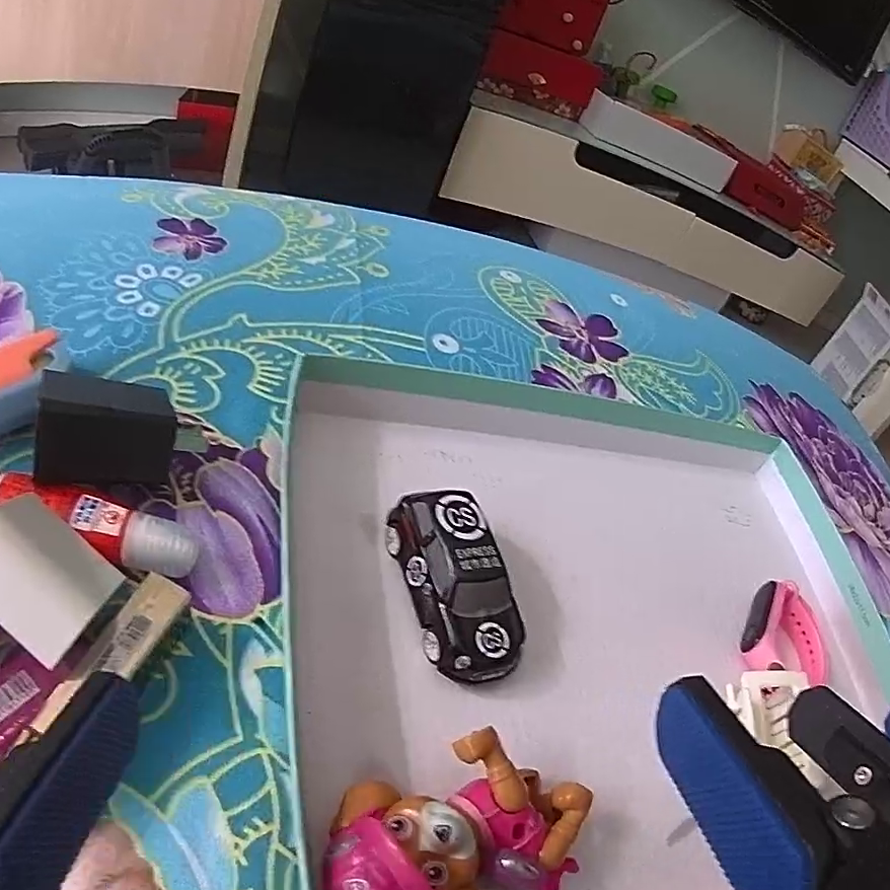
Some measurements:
- Suppose something hits the black charger on the side opposite the black toy car. Does the black charger move right or left in the image?
A) right
B) left
- A)
- In a left-right mirrored copy of the photo, which side of the white block at (31, 582) is the black toy car on, left or right?
A) left
B) right
- A)
- Were the wrist camera rolled upside down about its lens axis, would the red glue tube show up to the right or left of the cream hair clip?
A) right
B) left
- A)
- A scan reads the image's pixels row by row starting from the bottom. Which does it reach first, the white block at (31, 582) or the black charger?
A) the white block
B) the black charger
- A)
- If this camera image were flipped horizontally twice, which side of the red glue tube would the pink watch be on: right or left?
A) left
B) right
- B)
- Left or right: which direction should I push the pink watch to close its gap with the photo's centre line?
A) left
B) right
- A)
